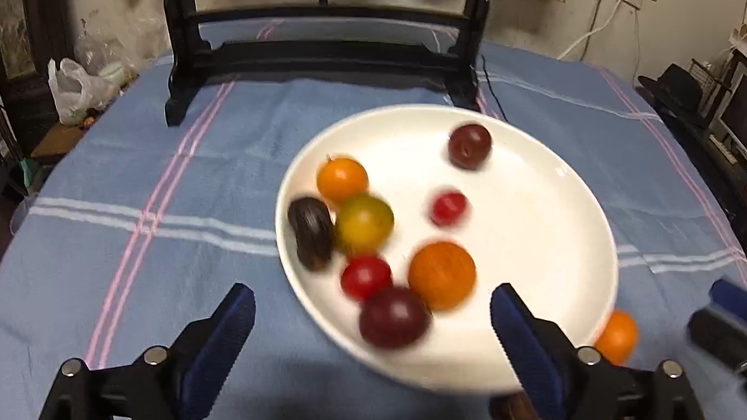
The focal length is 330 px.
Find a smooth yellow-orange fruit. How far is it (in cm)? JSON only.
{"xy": [342, 178], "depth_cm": 22.7}
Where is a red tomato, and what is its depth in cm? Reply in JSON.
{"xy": [365, 275], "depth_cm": 18.3}
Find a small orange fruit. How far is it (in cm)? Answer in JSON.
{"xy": [440, 275], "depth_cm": 17.9}
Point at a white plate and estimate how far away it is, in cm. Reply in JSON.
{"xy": [536, 231], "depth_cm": 24.8}
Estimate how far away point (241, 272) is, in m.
0.209
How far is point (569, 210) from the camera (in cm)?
25.0
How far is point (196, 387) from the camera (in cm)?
6.3
